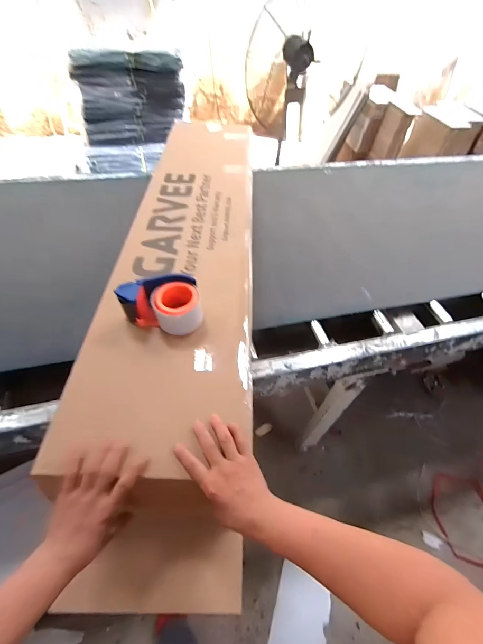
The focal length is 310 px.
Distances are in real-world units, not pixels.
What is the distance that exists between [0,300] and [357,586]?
4.511ft

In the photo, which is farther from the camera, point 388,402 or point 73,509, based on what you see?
point 388,402

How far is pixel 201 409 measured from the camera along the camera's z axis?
1.625ft

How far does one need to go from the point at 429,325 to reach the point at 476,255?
0.821m

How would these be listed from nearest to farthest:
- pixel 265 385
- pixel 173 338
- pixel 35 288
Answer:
pixel 173 338 → pixel 265 385 → pixel 35 288

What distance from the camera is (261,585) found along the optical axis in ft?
3.496

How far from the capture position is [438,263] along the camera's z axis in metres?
1.512

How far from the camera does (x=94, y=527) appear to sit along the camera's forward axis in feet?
1.194

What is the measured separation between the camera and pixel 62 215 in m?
1.309

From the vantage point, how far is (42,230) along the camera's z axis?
1250 millimetres

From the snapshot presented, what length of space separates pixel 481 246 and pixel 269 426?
4.250 feet

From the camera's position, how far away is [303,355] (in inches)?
30.23

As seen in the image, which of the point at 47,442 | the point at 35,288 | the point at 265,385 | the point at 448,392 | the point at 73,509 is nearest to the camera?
the point at 73,509

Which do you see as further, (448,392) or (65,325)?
(448,392)

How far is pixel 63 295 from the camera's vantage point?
1405 millimetres

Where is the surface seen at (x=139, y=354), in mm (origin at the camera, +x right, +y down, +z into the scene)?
(-174, 58, 523)

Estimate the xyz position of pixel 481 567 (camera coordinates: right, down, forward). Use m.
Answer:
(0.972, 0.998, 1.166)

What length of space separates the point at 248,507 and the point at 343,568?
0.118 m

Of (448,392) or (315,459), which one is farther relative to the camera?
(448,392)

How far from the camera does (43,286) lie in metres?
1.322

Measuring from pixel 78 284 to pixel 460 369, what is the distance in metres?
2.031

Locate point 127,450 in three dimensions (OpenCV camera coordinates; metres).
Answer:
(-0.162, 0.183, 0.423)

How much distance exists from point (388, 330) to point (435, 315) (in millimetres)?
189
